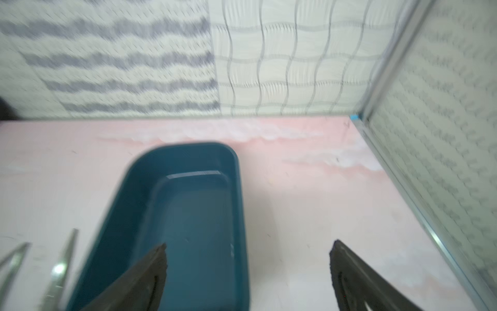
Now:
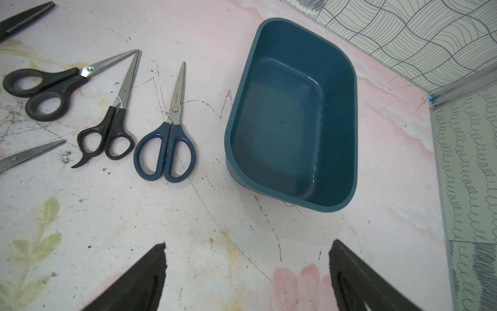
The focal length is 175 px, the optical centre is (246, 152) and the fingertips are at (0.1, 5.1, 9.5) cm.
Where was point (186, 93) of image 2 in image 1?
[73, 262]
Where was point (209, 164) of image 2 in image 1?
out of view
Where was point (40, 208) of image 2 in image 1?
out of view
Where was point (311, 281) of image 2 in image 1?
out of view
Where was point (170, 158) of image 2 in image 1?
out of view
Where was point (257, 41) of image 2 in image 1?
[121, 184]
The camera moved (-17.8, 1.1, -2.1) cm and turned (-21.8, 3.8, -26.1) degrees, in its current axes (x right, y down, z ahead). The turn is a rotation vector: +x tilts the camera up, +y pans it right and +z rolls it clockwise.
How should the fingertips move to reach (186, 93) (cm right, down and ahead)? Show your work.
Match in image 1: (73, 262)
Lens distortion: small
With the camera's turn undone = (73, 262) rotated by (21.8, -3.8, 26.1) degrees = (46, 106)
Parallax in x = 46 - 186 = -140 px
Pixels from centre = 46 - 246 = -200 px
Depth = (focal length × move right - pixels from centre × move ahead) / parallax = (175 × (-17.8) - (-200) × (-2.1)) / (-140) = (-3115 - 420) / (-140) = -3535 / (-140) = 25.2 cm
Right of the camera ≈ -8.6 cm
Down from the camera ≈ -8.0 cm
From the fingertips = (right, down, depth) - fingertips = (-8.6, -8.0, 25.2) - (0.1, 5.1, 9.5) = (-8.7, -13.1, 15.7) cm
Between the fingers? no
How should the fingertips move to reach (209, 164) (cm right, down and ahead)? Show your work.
Match in image 1: out of view, so can't triangulate
Depth ≈ 23.0 cm
Right of the camera = (x - centre x) × depth / focal length = (209 - 246) × 23.0 / 175 = -4.9 cm
Down from the camera = (y - centre y) × depth / focal length = (164 - 152) × 23.0 / 175 = 1.6 cm
From the fingertips = (right, down, depth) - fingertips = (-4.9, 1.6, 23.0) - (0.1, 5.1, 9.5) = (-5.0, -3.5, 13.5) cm
Between the fingers? no
